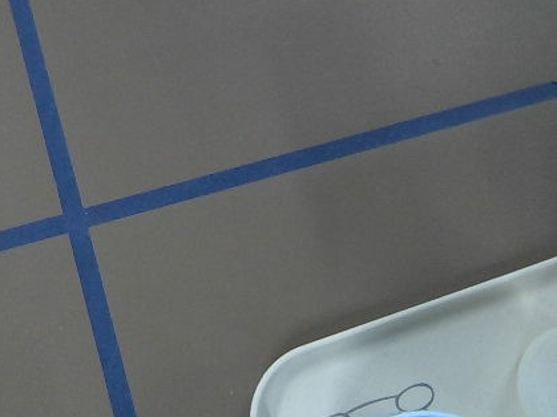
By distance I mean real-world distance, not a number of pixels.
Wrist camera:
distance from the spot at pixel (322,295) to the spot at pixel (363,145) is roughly 7 centimeters
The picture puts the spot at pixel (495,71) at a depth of 30 centimeters.
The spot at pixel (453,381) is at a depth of 27 centimeters.
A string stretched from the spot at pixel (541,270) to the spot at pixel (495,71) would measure 10 centimeters.
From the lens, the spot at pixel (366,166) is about 29 centimeters away.
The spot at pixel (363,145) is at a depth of 29 centimeters.
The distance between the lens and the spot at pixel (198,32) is 30 centimeters.
